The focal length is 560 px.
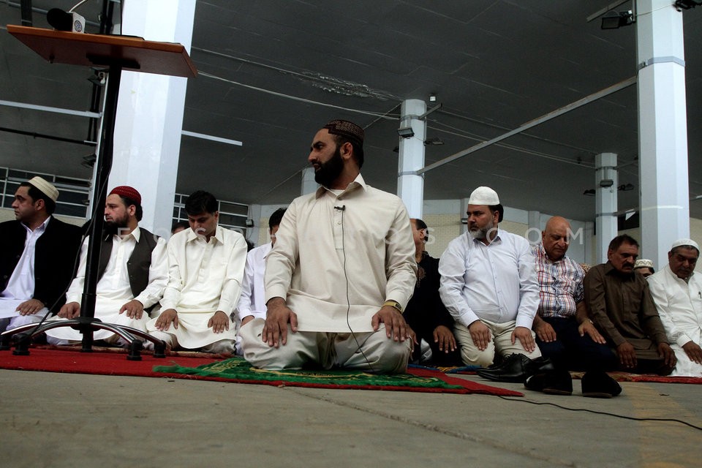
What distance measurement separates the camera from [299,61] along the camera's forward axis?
8.05 m

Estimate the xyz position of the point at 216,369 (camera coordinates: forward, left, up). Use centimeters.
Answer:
(210, 50, -51)

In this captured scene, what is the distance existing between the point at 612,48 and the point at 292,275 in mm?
6507

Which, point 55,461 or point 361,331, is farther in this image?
point 361,331

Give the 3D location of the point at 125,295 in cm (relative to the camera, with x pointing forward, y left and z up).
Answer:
(374, 150, -41)

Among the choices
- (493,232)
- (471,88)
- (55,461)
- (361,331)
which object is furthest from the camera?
(471,88)

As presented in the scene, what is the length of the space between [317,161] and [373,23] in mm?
4923

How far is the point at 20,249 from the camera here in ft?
12.1

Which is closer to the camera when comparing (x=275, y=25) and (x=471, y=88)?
(x=275, y=25)

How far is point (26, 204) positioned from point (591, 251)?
18.0 metres

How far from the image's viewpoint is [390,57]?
7801 mm

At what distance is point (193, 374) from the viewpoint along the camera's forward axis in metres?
1.90

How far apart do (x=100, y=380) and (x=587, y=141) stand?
10.9 m

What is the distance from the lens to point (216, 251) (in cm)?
402

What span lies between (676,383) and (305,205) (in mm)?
2608

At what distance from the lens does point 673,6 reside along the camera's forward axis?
5141 mm

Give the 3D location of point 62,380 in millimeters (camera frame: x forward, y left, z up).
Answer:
(1560, 799, -406)

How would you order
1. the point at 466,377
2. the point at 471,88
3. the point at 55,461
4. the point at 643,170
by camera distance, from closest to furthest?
1. the point at 55,461
2. the point at 466,377
3. the point at 643,170
4. the point at 471,88

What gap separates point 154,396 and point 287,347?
1.00 m

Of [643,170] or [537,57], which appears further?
[537,57]

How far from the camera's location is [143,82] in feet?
13.5

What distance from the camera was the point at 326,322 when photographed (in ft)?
7.54

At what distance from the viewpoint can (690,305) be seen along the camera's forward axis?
4.50m
